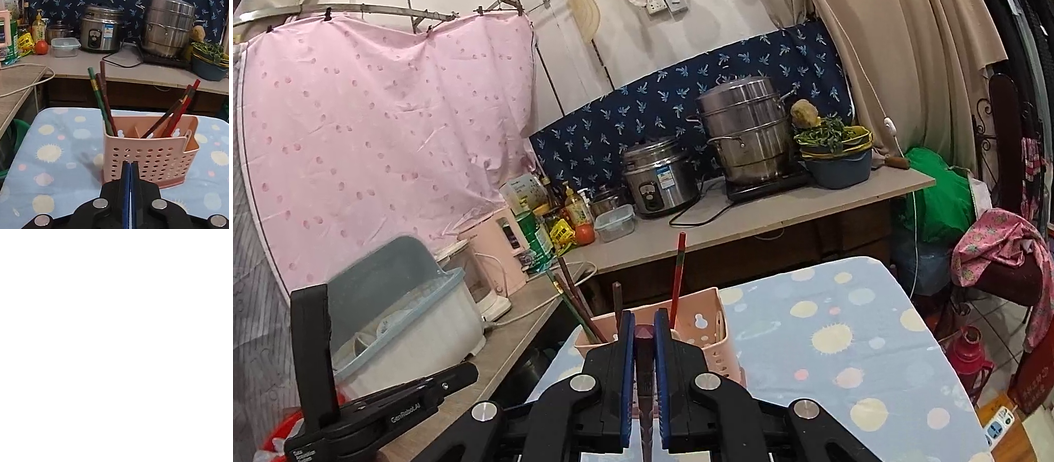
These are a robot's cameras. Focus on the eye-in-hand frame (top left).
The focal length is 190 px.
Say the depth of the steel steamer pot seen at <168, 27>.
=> 0.830 meters.
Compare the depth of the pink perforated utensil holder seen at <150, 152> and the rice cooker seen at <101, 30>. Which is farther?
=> The rice cooker.
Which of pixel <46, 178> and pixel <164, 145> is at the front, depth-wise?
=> Pixel <164, 145>.
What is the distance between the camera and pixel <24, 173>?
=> 0.373 meters.
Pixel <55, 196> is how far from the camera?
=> 0.338 meters.
